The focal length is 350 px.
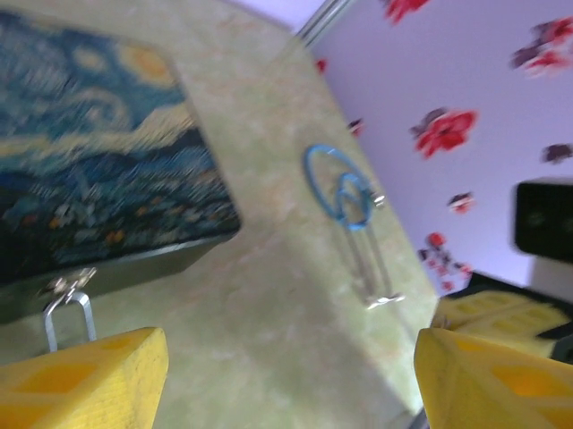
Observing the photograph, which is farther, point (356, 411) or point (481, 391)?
point (356, 411)

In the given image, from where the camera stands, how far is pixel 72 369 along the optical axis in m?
0.07

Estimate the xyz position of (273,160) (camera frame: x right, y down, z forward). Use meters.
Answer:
(-0.018, -0.074, 0.487)

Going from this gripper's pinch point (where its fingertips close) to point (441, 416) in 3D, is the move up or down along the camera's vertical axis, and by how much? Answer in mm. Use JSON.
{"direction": "down", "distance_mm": 17}

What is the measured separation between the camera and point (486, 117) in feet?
2.02

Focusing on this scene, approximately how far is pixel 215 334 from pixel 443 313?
208mm

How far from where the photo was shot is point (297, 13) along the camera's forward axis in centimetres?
75.2

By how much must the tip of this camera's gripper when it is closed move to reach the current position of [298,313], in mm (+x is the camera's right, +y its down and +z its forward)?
(12, 78, 287)

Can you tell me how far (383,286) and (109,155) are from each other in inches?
16.46

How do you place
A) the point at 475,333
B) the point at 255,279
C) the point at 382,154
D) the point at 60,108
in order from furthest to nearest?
the point at 382,154
the point at 255,279
the point at 60,108
the point at 475,333

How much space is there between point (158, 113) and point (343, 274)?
0.31 metres

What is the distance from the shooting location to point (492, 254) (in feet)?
2.07

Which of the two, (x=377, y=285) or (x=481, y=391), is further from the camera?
(x=377, y=285)

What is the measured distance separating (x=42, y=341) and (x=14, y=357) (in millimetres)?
16

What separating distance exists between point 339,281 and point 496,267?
35.5 centimetres

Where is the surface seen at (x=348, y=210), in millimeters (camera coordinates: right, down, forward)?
(97, -6, 549)

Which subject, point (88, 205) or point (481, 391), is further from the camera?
point (88, 205)

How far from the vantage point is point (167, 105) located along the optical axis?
10.81 inches

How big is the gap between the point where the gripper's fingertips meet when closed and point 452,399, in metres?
0.04

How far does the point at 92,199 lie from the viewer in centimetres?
20.0

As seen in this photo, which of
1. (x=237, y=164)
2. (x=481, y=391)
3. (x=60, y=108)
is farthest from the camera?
(x=237, y=164)

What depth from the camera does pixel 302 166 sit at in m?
0.53

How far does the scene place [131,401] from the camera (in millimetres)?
74

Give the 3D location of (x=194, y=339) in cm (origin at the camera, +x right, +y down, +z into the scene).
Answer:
(-7.6, 10.4, 29.1)

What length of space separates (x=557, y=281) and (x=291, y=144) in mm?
402

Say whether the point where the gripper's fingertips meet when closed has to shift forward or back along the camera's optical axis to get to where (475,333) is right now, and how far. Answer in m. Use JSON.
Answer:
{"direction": "forward", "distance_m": 0.044}

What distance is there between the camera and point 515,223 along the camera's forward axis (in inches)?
7.68
